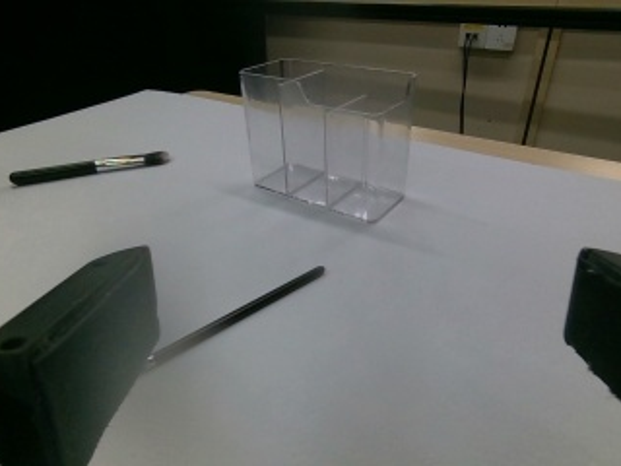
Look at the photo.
Estimate the true distance between point column 385, row 352 and point column 107, row 391. A rough figure will do. Answer in a sentence.
Answer: It's about 17 cm.
Can you tell if point column 346, row 342 is more than 40 cm away from the camera? Answer yes or no.
Answer: no
Point column 136, row 78 nearer to the lens than point column 385, row 352? Answer yes or no.
Answer: no
What's nearer the camera in this picture, point column 604, row 397 or point column 596, row 319? Tell me briefly.
Answer: Point column 596, row 319, it seems.
How long would a straight line from point column 596, row 319 to point column 346, row 342 be? A rough figure will do. Tell me briefly.
Answer: Just about 16 cm.
camera to point column 107, row 391 distance pls
A rough figure will do. Answer in a sentence.
Answer: It's 7 cm away.
Checking: how far is point column 544, row 375 from my camera right now? A rough figure will do. Tell me briefly.
Answer: Roughly 20 cm.
Now find how far point column 136, row 78 is from point column 604, row 397. A rough figure will do. Tell me briefly.
Answer: Around 111 cm, point to point.
